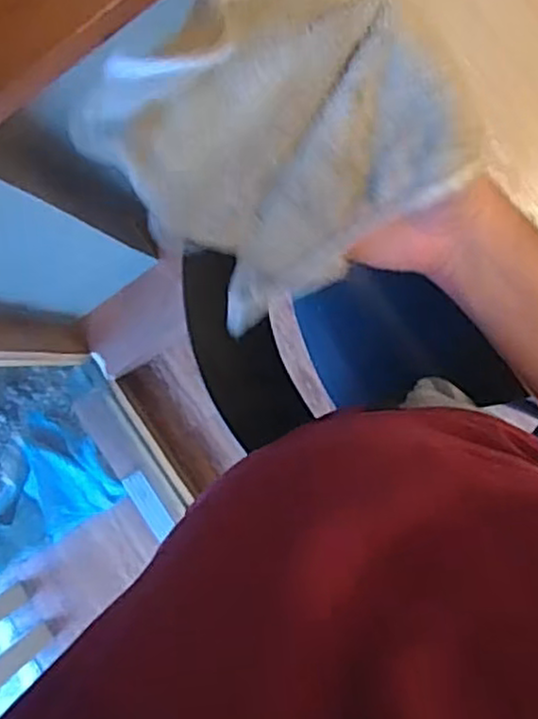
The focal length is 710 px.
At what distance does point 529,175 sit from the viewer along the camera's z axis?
0.728 meters

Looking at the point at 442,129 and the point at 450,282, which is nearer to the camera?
the point at 442,129

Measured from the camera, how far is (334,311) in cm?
101.5

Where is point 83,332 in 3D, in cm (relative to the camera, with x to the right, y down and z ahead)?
(-35.9, -5.3, 137.0)

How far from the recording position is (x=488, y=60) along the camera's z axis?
2.384 ft

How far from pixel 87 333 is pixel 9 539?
49.9 centimetres

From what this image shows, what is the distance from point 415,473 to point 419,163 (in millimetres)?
155

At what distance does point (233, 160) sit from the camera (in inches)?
13.04

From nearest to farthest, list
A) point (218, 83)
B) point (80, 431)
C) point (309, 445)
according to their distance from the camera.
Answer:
point (218, 83), point (309, 445), point (80, 431)

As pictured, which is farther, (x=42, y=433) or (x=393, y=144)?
(x=42, y=433)

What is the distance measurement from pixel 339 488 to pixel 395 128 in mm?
180

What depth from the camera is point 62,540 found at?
1.558 meters

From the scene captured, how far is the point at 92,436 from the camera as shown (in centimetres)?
146.5

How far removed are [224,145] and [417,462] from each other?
19.2 centimetres

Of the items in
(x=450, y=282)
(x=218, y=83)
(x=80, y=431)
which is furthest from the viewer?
(x=80, y=431)

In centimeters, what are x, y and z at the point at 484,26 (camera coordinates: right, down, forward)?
(22.1, -34.1, 72.4)

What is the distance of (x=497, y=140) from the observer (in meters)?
0.732

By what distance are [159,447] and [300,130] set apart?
116.9cm

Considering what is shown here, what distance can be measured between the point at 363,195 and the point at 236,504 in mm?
176

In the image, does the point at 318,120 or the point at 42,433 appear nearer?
the point at 318,120

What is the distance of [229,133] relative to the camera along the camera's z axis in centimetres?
32.2

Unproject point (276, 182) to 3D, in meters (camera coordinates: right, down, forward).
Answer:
(0.003, -0.085, 0.341)

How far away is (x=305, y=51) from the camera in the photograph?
0.302 m
